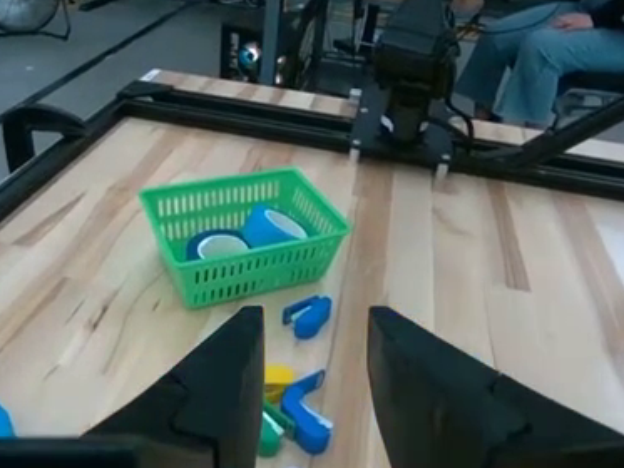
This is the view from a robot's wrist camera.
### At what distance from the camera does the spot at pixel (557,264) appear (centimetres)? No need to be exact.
I'd estimate 54 centimetres.

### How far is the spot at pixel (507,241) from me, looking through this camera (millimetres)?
About 565 millimetres from the camera.

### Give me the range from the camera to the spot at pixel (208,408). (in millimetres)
Maybe 64 millimetres.

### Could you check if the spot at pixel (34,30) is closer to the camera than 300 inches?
Yes.

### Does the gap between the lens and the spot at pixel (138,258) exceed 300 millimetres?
Yes.

